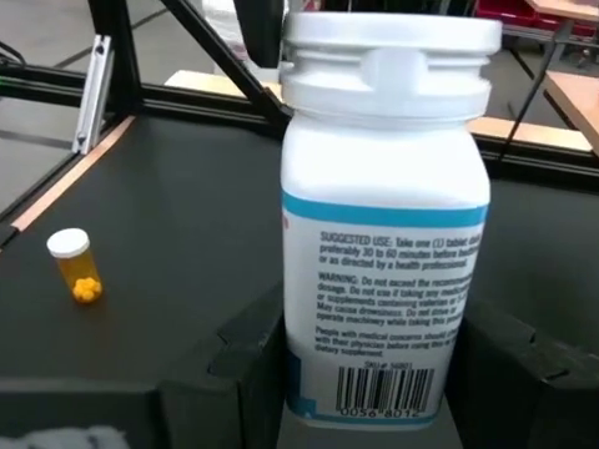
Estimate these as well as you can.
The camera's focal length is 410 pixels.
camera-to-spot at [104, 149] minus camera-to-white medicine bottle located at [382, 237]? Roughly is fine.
44 centimetres
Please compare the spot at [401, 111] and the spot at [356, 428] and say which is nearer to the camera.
the spot at [401, 111]
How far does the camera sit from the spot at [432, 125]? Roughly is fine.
7 centimetres
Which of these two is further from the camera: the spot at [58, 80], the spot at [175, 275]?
the spot at [58, 80]
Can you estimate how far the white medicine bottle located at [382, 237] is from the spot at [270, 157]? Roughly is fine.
47 centimetres
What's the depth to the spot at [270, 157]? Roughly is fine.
52 centimetres
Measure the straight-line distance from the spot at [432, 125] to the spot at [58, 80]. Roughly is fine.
70 centimetres
